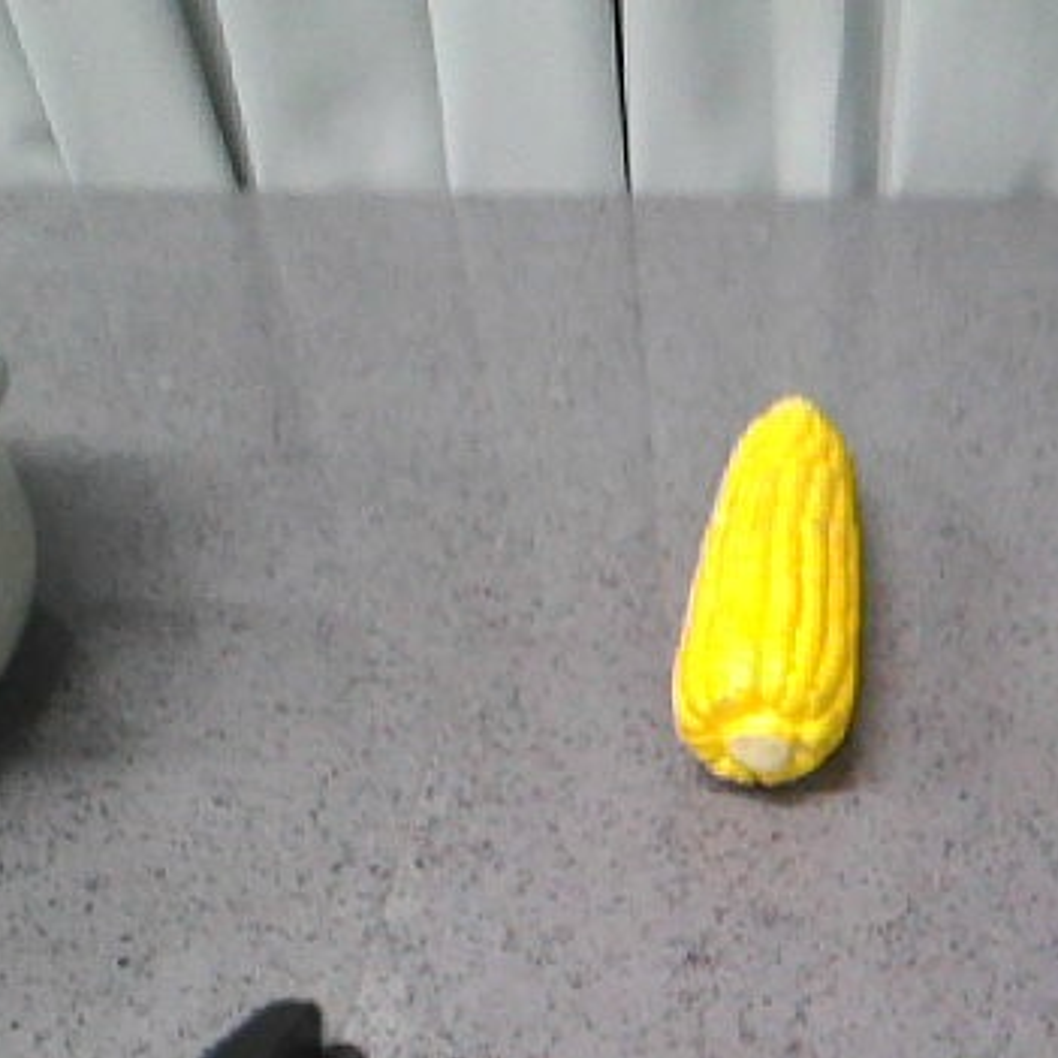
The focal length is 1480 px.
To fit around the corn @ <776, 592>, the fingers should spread 5.1 cm.
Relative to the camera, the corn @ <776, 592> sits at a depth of 41.9 cm.
